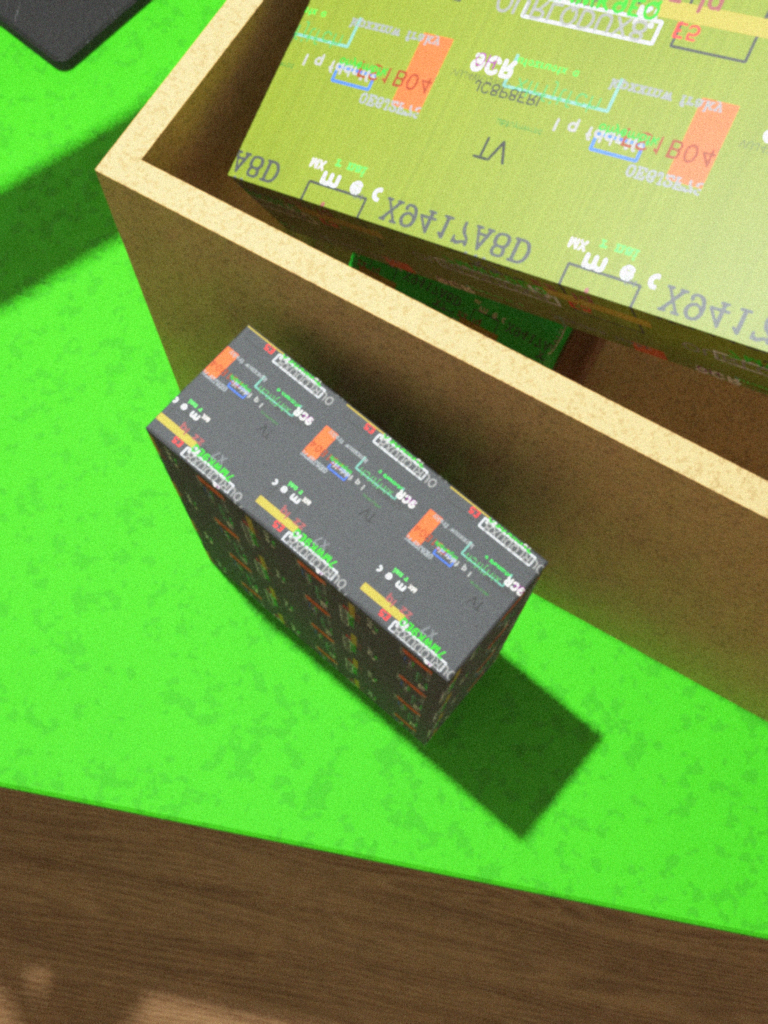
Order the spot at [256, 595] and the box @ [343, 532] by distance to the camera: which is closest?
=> The box @ [343, 532].
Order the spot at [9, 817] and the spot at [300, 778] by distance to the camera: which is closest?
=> The spot at [300, 778].
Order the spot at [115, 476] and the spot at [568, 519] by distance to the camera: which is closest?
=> The spot at [568, 519].
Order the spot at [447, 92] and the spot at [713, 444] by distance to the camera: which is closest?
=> The spot at [447, 92].
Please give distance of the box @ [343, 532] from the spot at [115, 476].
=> 250 millimeters.
